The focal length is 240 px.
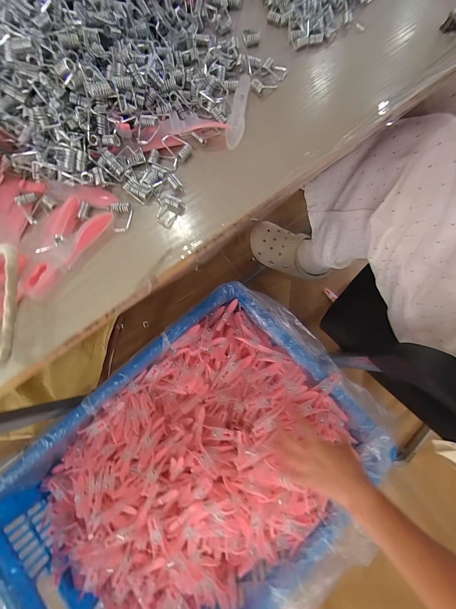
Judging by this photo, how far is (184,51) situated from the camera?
0.738ft

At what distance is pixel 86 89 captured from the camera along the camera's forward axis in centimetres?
17.8

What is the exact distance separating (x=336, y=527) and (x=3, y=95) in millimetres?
691

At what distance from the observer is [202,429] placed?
0.520 meters

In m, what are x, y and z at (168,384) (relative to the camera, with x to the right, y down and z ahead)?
(-0.135, 0.183, 0.558)

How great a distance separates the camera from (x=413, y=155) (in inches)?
10.97

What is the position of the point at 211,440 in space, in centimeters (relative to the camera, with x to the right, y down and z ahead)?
(-3.5, 28.3, 51.1)

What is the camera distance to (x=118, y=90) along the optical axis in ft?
0.604

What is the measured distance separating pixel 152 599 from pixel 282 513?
335 millimetres

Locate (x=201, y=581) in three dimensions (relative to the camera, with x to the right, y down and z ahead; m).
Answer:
(-0.049, 0.513, 0.455)

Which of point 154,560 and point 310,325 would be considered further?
point 310,325

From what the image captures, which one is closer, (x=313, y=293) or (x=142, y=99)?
(x=142, y=99)

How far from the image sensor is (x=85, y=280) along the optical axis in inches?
7.08

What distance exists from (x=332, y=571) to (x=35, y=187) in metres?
0.650

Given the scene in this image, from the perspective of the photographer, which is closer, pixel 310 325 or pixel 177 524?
pixel 177 524

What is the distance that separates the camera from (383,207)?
0.311 meters

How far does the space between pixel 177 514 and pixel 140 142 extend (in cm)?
61.2

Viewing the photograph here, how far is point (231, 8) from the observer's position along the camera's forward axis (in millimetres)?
250

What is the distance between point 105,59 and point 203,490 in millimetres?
602

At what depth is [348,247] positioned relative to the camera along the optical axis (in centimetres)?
44.1

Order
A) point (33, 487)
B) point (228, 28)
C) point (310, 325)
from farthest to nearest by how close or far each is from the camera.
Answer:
point (310, 325)
point (33, 487)
point (228, 28)

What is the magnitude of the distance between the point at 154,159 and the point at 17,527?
722 millimetres

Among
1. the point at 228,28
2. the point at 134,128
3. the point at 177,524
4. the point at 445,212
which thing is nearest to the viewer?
the point at 134,128
